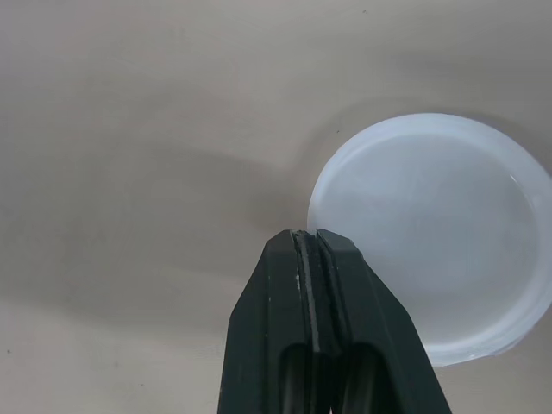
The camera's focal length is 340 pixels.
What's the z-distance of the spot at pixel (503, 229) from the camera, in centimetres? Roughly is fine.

Its depth is about 10 centimetres.

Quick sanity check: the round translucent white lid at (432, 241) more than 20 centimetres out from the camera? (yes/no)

no

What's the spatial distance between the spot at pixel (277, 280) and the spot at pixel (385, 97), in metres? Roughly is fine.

Close to 0.08 metres.

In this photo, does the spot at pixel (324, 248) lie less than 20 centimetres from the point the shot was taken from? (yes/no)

yes

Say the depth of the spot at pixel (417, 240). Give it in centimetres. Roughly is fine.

Somewhere near 10 centimetres.

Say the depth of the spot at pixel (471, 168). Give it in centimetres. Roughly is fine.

10 centimetres or so.

